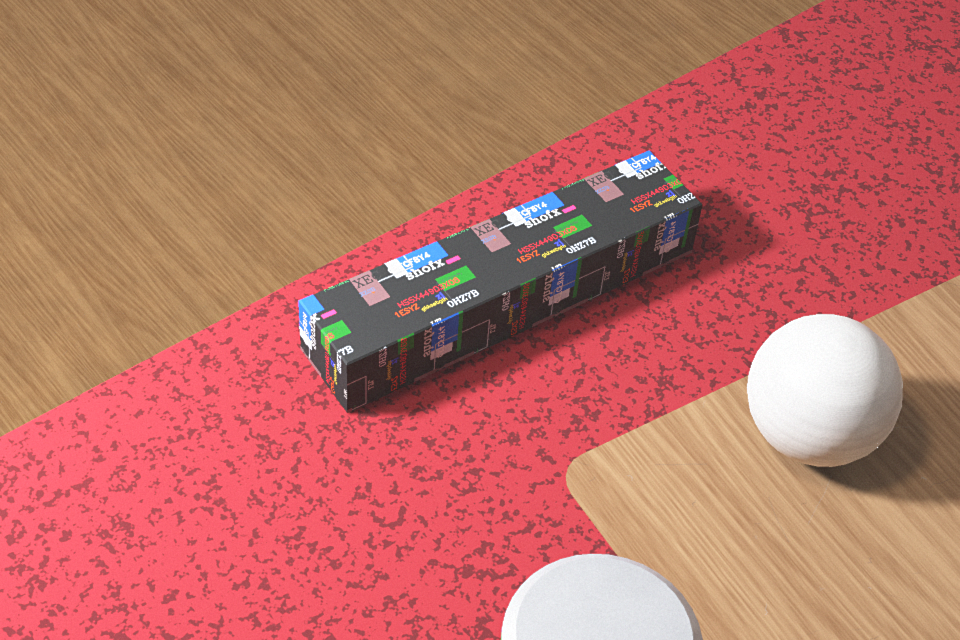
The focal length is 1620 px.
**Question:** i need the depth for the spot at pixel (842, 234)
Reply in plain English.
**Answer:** Somewhere near 821 mm.

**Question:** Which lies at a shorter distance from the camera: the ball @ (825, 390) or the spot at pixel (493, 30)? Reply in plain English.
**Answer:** It looks like the ball @ (825, 390) is nearer.

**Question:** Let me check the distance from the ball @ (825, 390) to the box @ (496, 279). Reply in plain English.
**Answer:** I'd say 158 mm.

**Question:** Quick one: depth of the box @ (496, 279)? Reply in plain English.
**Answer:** The camera is 739 mm from the box @ (496, 279).

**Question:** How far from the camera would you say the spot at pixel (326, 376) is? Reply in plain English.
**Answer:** Approximately 734 mm.

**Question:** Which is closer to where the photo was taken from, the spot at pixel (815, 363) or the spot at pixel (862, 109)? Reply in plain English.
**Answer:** The nearer one is the spot at pixel (815, 363).

